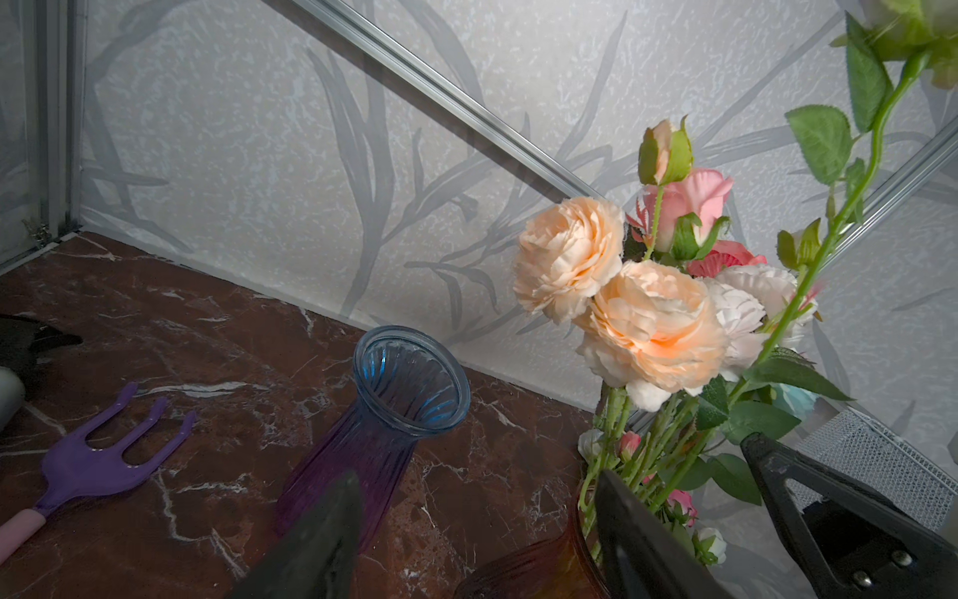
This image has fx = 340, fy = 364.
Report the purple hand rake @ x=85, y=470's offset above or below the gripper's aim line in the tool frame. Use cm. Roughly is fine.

down by 16

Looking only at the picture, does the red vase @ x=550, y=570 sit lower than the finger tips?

yes

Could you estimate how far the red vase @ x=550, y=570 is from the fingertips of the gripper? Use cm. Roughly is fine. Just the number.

25

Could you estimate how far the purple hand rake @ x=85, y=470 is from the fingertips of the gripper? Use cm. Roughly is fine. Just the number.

39

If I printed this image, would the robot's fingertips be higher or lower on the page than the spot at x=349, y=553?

higher

